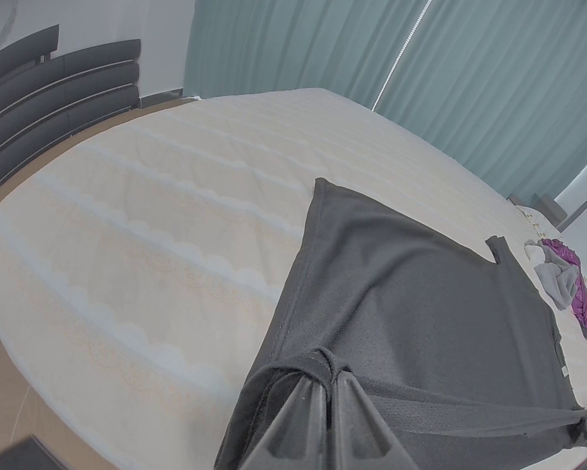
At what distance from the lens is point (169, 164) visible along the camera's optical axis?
25.3cm

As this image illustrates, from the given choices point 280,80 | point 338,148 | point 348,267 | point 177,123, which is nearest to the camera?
point 348,267

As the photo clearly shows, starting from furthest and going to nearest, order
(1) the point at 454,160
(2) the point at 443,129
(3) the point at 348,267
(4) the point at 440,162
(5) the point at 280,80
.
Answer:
(5) the point at 280,80
(2) the point at 443,129
(1) the point at 454,160
(4) the point at 440,162
(3) the point at 348,267

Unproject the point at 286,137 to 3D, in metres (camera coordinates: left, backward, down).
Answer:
(0.017, -0.400, -0.185)

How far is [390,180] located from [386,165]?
0.257 ft

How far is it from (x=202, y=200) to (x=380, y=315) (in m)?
0.209

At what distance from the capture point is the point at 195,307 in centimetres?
14.2

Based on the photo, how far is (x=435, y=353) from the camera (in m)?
0.145

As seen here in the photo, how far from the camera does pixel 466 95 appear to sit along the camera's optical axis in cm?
100.5

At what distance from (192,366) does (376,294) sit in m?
0.159

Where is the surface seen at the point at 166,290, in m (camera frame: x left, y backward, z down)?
(0.095, -0.145, 0.038)

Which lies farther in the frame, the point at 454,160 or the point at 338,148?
the point at 454,160

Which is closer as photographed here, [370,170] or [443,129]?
[370,170]

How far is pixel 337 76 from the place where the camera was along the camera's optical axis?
4.228 feet

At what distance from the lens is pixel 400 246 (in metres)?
0.239

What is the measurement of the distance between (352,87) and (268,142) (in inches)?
52.33

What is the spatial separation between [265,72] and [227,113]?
4.654ft

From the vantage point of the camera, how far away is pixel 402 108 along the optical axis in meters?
1.233

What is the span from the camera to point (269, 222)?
0.726 feet

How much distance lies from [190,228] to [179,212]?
26 millimetres

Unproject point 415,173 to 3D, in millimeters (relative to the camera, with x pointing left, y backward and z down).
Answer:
(-307, -494, -169)

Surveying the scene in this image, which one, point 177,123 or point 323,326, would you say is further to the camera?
point 177,123

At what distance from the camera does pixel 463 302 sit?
0.199 meters
